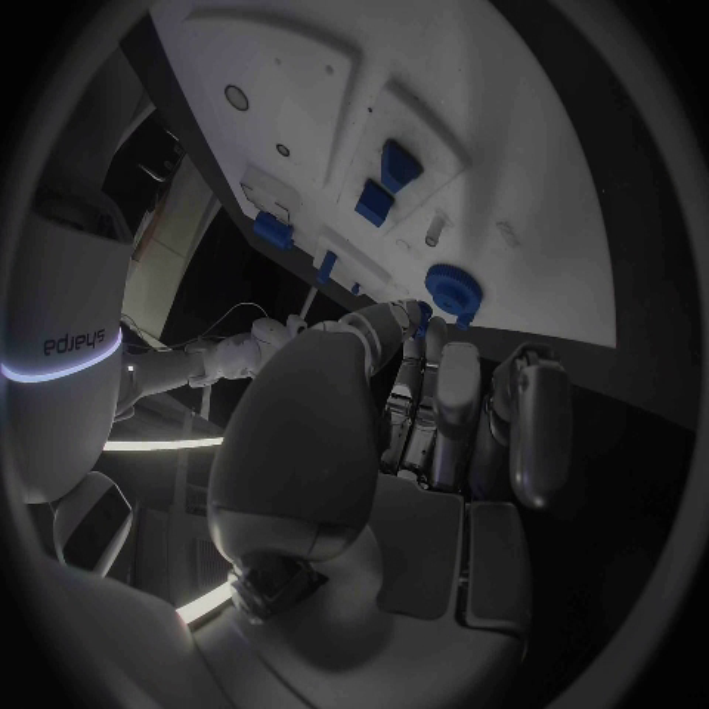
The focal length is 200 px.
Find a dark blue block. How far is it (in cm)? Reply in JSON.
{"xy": [375, 203], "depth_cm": 11.6}
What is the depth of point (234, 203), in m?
0.320
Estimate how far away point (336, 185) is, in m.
0.148
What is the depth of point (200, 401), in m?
1.247
